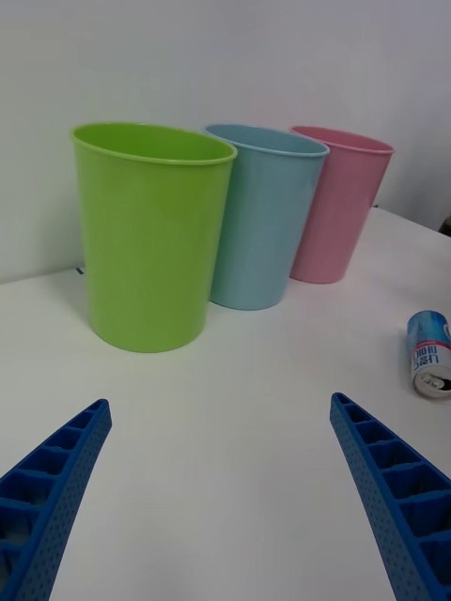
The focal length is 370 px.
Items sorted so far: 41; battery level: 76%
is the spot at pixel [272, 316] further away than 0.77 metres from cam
no
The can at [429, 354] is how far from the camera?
~0.44 metres
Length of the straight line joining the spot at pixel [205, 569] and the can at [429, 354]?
~0.34 metres
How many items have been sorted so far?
41 items
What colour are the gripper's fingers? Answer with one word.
Blue
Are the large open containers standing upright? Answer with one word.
Yes
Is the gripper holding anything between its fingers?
No, there is nothing between the gripper's fingers.
